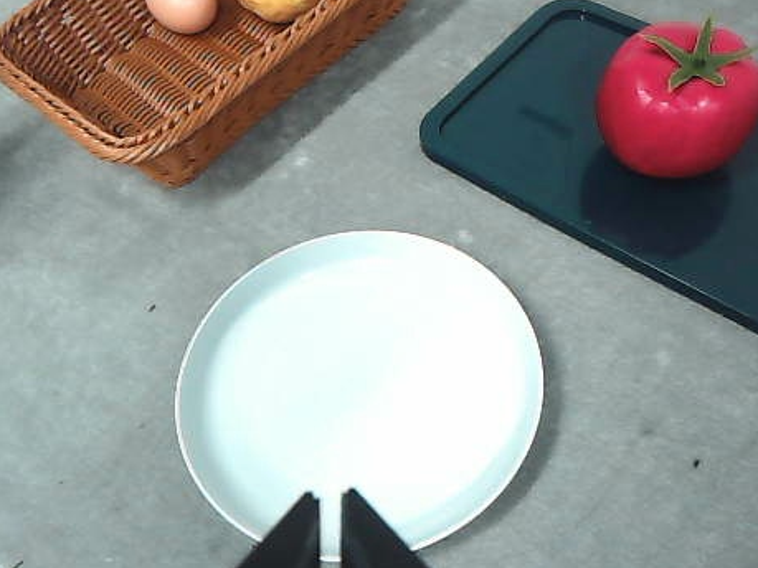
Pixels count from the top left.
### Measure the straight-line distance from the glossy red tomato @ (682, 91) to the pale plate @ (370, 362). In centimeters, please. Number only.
20.4

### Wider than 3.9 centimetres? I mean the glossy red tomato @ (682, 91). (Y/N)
Y

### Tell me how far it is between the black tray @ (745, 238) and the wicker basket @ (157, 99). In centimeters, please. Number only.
38.3

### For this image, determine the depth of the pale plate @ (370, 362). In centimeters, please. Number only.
39.4

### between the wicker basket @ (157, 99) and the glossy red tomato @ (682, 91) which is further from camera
wicker basket

